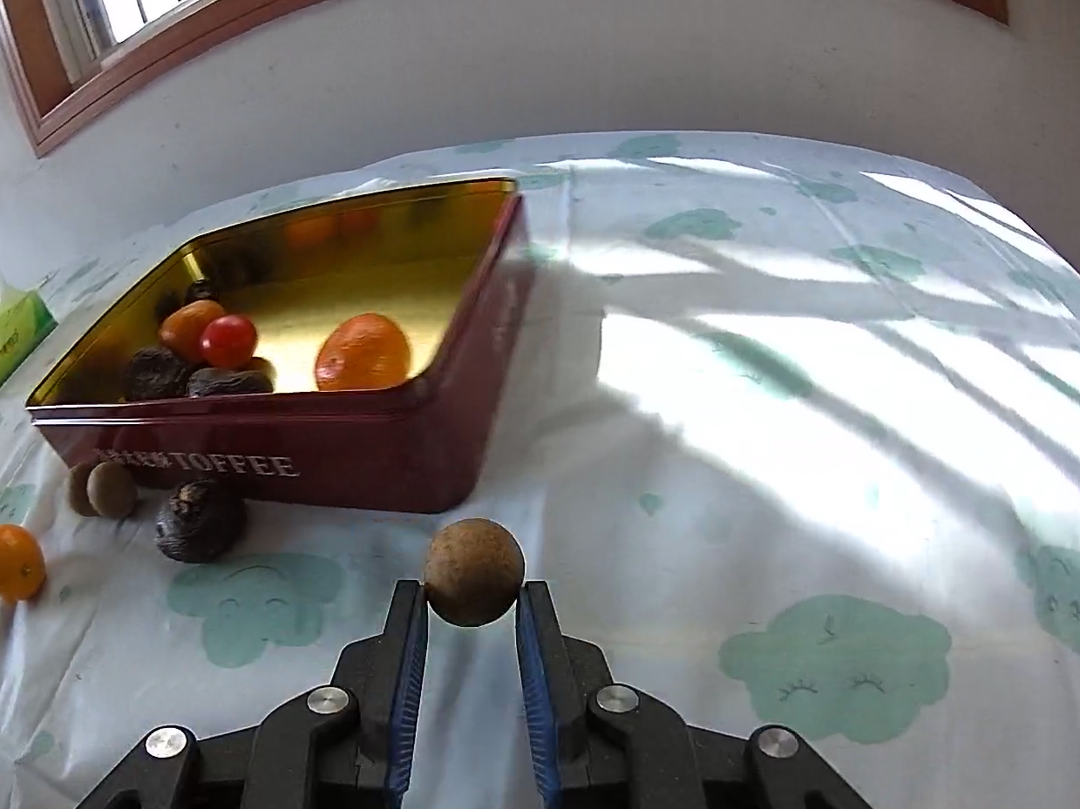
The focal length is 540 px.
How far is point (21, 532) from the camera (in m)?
0.178
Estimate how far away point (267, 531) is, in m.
0.182
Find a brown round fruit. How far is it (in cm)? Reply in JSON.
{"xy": [475, 571], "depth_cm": 11.4}
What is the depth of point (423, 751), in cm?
12.1
